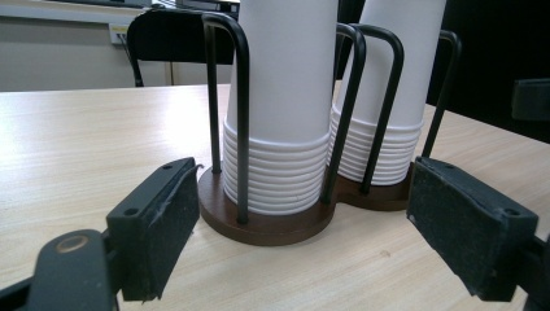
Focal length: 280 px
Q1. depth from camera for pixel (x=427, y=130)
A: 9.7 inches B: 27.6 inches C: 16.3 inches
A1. C: 16.3 inches

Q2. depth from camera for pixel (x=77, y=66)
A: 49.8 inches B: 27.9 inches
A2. A: 49.8 inches

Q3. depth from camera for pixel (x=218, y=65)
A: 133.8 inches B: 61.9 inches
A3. B: 61.9 inches

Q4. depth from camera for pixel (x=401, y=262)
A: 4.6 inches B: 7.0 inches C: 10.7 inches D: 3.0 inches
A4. B: 7.0 inches

